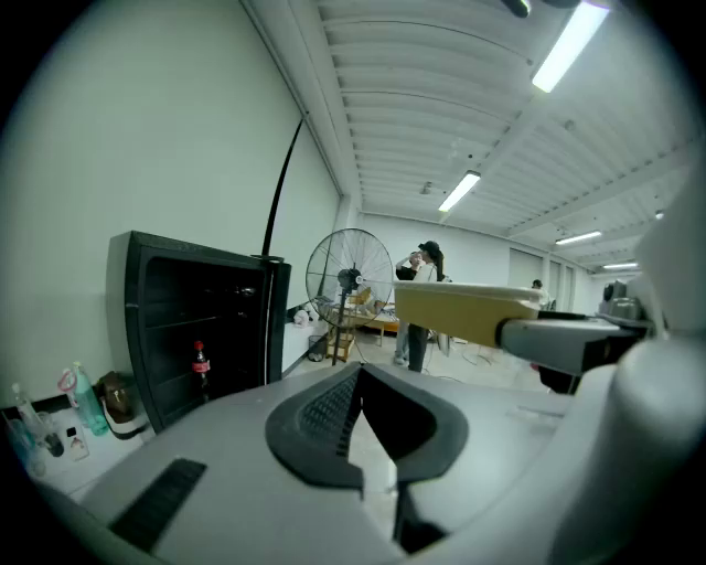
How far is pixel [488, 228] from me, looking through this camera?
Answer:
3.382 m
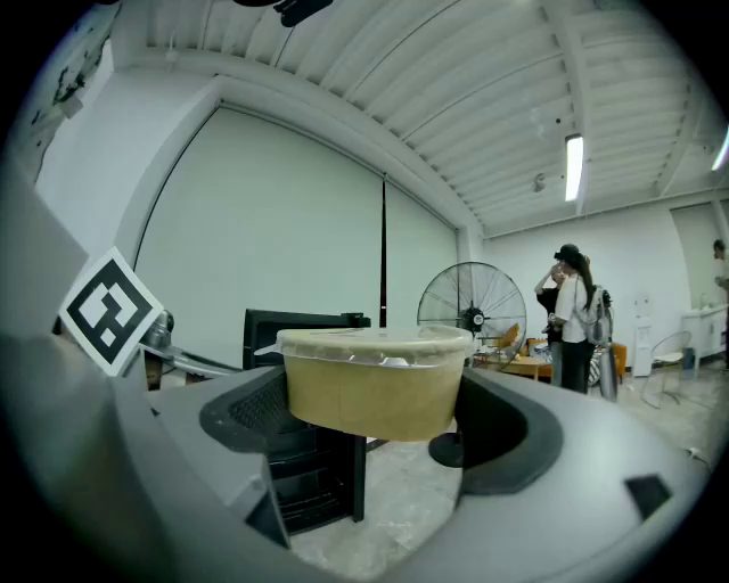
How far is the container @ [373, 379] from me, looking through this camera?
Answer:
0.065 m
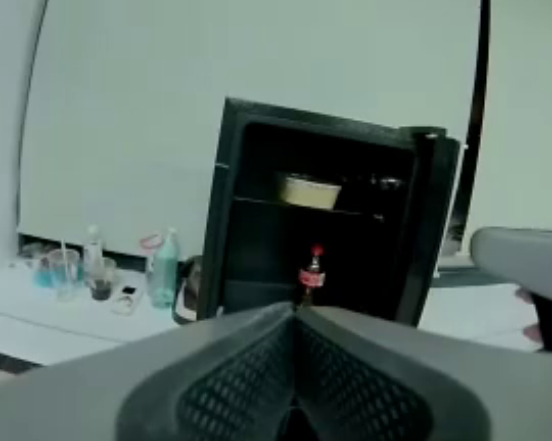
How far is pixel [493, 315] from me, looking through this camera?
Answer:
1.362 m
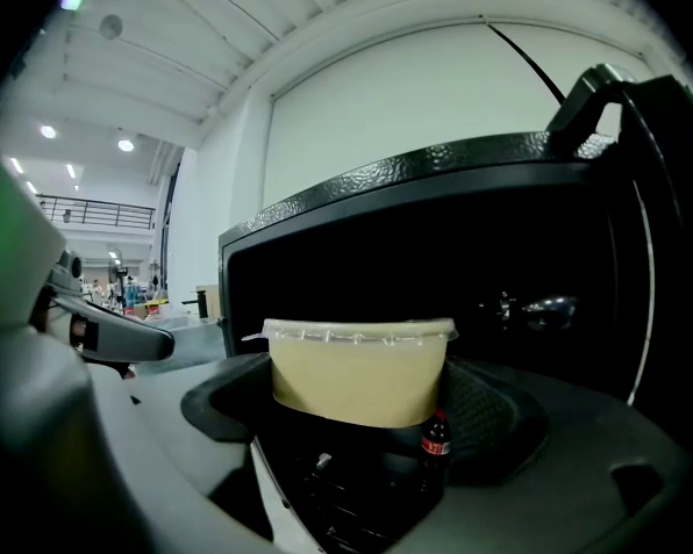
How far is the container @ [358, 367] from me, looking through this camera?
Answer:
0.081 m
